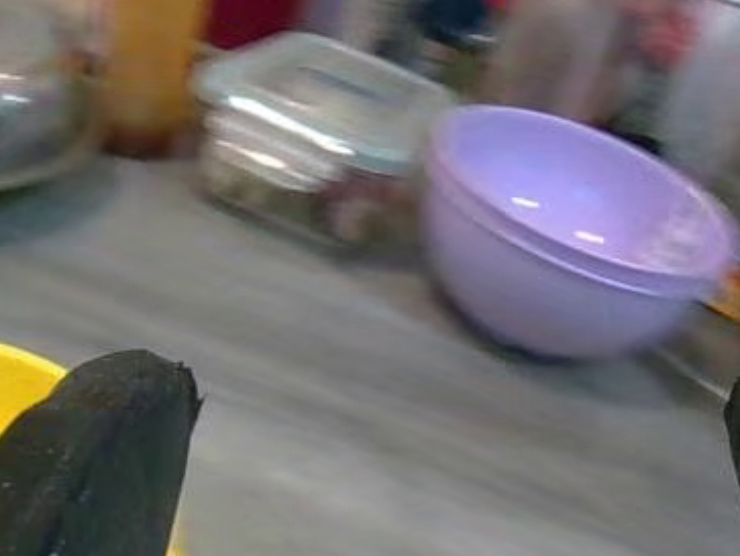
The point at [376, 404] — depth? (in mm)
About 313 mm.
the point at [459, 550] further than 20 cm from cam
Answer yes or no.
Yes.
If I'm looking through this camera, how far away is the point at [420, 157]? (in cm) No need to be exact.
Depth: 38 cm.
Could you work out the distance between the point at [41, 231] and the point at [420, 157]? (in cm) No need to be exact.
Just about 17 cm.
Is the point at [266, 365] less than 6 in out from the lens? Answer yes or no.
No.
